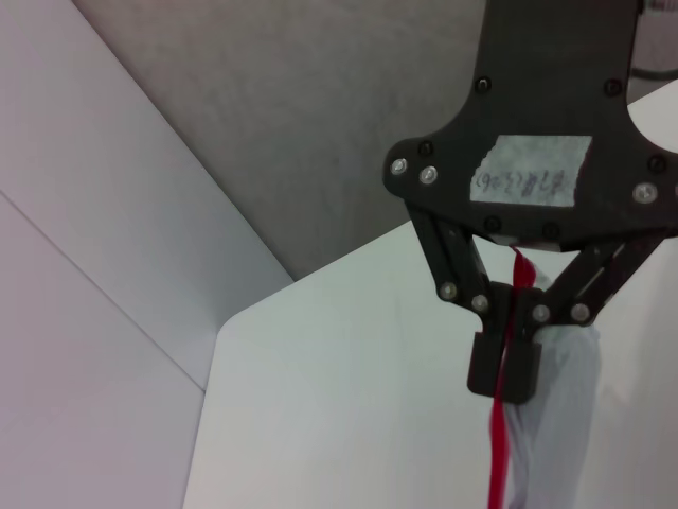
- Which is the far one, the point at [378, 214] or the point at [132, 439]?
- the point at [378, 214]
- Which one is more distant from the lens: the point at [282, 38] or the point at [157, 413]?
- the point at [282, 38]
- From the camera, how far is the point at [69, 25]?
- ~82 cm
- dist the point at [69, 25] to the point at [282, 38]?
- ~27 cm
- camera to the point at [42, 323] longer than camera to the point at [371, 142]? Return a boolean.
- false
